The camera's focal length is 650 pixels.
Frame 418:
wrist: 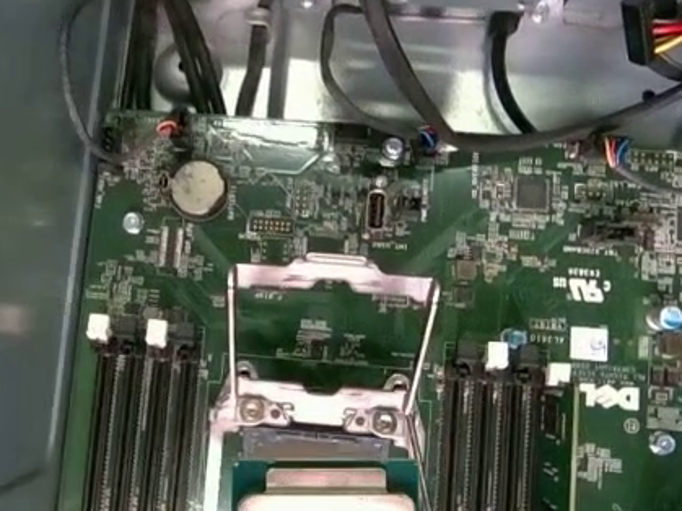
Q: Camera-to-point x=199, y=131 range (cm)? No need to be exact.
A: ~24cm
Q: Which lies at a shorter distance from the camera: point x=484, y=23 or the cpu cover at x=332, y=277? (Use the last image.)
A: the cpu cover at x=332, y=277
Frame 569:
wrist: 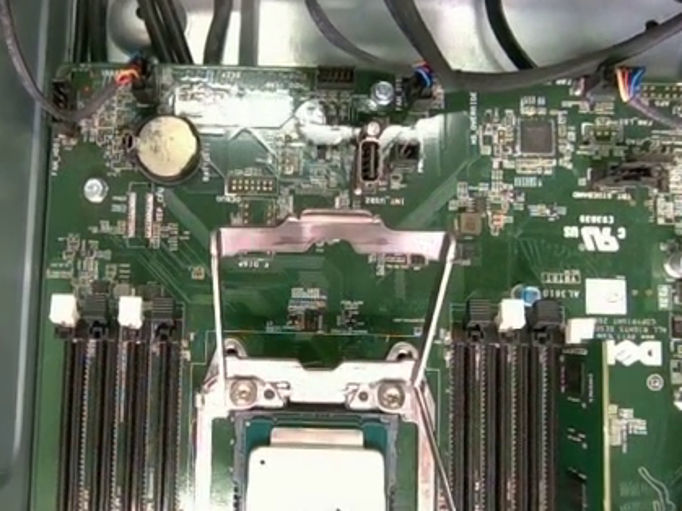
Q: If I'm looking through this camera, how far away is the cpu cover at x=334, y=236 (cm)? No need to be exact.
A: ~16cm
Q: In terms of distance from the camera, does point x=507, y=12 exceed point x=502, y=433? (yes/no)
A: yes
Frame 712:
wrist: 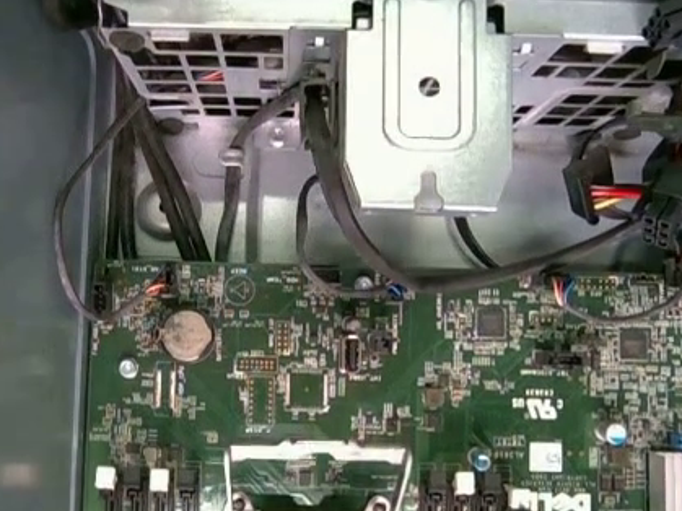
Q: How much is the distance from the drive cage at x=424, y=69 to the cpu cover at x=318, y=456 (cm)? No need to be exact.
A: ~15cm
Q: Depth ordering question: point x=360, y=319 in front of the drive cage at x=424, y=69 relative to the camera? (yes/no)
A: no
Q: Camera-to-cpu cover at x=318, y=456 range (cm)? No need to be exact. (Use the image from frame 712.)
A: ~26cm
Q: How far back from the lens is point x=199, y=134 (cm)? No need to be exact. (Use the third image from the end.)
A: ~24cm
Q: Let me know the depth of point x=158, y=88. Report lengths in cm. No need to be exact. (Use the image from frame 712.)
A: ~24cm
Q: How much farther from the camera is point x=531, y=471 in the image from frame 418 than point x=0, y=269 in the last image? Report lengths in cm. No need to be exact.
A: 5cm
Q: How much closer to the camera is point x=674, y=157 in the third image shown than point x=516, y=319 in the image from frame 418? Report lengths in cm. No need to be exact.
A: 4cm
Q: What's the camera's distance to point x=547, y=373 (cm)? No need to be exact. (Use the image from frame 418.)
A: ~22cm
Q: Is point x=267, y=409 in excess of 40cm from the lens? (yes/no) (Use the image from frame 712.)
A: no
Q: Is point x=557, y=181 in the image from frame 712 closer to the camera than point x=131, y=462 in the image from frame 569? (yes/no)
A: no
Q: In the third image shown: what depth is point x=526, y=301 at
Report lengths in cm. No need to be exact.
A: ~27cm
